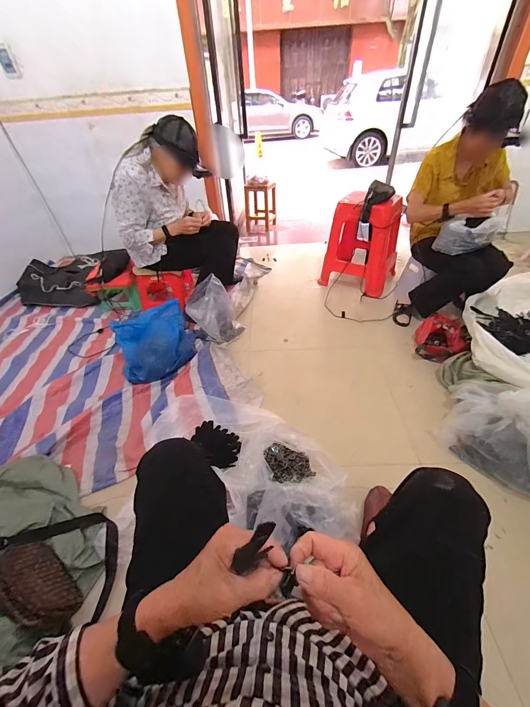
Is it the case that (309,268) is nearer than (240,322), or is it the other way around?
(240,322)

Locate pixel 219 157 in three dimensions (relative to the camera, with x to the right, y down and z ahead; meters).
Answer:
(-0.358, -1.524, 2.249)

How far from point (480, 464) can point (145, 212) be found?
1.69 m

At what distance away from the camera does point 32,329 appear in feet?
6.42

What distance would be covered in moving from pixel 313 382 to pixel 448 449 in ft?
1.83

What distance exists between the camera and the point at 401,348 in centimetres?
139.5

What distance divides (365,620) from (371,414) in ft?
3.25

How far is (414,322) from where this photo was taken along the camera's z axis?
4.998ft

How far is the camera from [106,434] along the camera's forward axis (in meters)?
1.17

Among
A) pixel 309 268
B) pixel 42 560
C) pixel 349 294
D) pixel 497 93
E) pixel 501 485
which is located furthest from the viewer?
pixel 309 268

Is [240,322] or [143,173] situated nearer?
[143,173]

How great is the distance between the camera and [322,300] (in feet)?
5.91

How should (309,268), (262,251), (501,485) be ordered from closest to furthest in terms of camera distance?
(501,485)
(309,268)
(262,251)

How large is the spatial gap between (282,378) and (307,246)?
1.64 metres

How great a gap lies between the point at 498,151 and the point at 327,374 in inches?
48.97

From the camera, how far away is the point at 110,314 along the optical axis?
185.8cm

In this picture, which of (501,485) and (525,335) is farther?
(525,335)

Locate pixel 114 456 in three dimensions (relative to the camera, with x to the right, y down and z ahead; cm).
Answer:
(-56.3, 38.4, 107.8)

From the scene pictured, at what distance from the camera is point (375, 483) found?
0.95 m

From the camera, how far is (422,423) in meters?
1.08

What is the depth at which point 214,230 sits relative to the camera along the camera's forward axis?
1.62 m

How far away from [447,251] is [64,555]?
1835 millimetres

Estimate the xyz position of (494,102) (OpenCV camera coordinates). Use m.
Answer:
(0.917, -1.003, 1.155)
